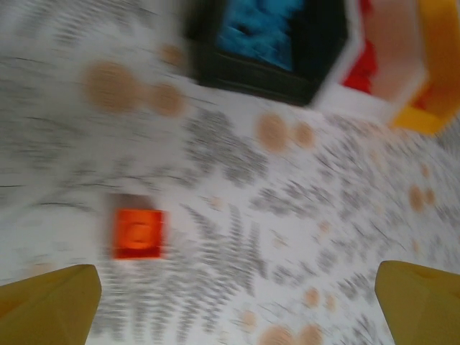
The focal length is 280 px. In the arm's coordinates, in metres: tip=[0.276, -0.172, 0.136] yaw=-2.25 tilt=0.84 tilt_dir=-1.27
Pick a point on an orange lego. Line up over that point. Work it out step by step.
Orange lego: at (138, 226)
Spot straight below the gripper: (151, 255)
Error right in the image ≈ -0.009 m
Error up in the image ≈ 0.018 m
Image right, in the arm's axes = (cos(yaw), sin(yaw)) = (cos(-2.25), sin(-2.25)) = (-0.628, -0.778)
Image up, in the arm's axes = (-sin(yaw), cos(yaw)) = (0.778, -0.628)
Move = error right * image right + error up * image up = -0.009 * (-0.628, -0.778) + 0.018 * (0.778, -0.628) = (0.020, -0.004) m
Target = tip + move = (0.276, -0.172) + (0.020, -0.004) = (0.296, -0.176) m
Length of the move = sqrt(0.020^2 + (-0.004)^2) = 0.02040 m
Lined up already (within 0.02 m)? 0.02040 >= 0.02, so no
